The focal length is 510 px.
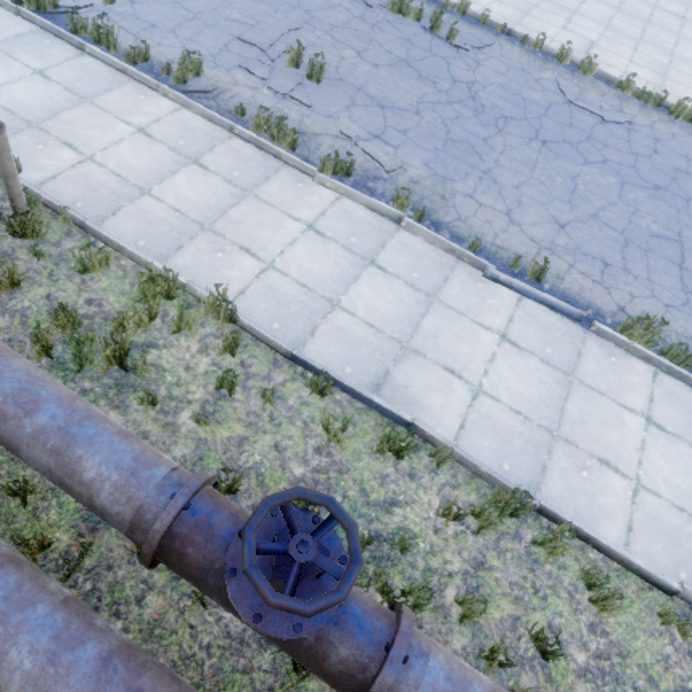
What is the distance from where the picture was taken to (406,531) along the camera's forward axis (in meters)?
4.94

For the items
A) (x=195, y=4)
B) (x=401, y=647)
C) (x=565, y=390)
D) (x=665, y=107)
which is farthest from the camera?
(x=665, y=107)

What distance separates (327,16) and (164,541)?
39.2 ft

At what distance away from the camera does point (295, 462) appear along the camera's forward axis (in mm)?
5051

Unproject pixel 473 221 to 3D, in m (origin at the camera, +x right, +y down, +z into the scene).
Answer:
(1.97, -1.94, 8.29)

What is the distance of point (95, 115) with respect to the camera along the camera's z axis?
24.5 ft

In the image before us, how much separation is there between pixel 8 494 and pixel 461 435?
4431mm

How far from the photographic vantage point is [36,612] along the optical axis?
2712mm

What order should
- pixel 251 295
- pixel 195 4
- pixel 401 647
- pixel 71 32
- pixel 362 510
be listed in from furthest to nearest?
pixel 195 4
pixel 71 32
pixel 251 295
pixel 362 510
pixel 401 647

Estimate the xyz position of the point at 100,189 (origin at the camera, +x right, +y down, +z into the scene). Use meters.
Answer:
(-3.24, -2.05, 6.59)

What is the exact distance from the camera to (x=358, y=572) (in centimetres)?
267

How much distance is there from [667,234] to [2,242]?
33.9ft

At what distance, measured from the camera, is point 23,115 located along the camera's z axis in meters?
7.06

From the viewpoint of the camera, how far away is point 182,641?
3.89 meters

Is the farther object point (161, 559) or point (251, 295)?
point (251, 295)

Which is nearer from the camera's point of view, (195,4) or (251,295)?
(251,295)

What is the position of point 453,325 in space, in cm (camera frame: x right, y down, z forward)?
(135, -25, 678)

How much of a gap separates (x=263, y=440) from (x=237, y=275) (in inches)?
88.3

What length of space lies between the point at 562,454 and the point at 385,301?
2740mm

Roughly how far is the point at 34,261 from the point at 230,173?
3.04m

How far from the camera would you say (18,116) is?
7013 mm

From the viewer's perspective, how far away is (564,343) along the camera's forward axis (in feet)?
23.4

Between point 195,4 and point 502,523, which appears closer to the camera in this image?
point 502,523
